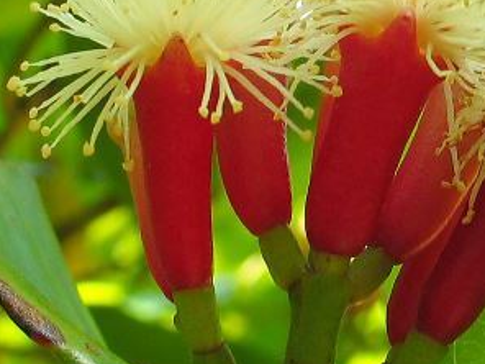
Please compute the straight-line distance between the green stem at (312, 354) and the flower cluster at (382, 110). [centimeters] 1.5
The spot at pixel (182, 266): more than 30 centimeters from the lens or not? No
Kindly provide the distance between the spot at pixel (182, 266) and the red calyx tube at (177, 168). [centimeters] 0.6
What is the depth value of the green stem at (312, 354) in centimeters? 10.8
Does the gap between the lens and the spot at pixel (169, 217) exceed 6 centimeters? Yes
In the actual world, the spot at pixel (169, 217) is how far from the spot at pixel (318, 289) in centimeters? 1.0
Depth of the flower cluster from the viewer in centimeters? 11.1
